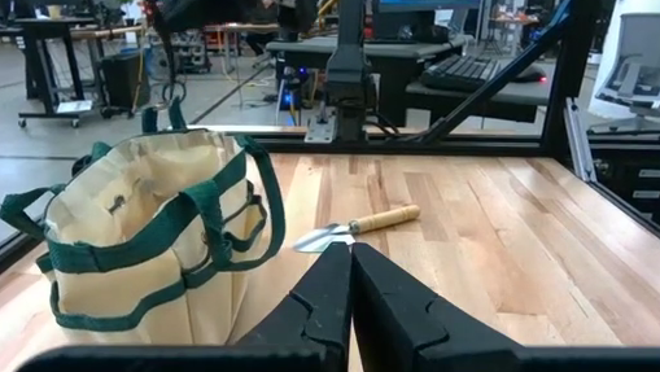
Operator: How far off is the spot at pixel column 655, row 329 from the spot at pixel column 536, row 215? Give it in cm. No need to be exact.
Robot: 21 cm
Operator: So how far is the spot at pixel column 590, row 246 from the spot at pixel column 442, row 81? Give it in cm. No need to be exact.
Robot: 104 cm
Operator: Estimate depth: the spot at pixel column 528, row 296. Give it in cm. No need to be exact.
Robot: 40 cm
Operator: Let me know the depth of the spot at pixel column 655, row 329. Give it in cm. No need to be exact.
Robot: 36 cm
